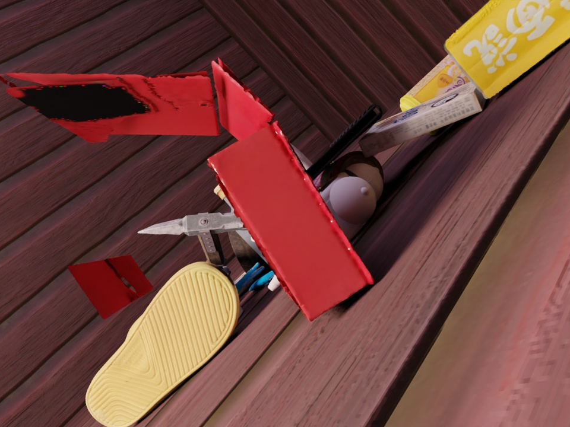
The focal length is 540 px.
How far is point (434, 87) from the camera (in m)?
0.699
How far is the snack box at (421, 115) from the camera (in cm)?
65.8
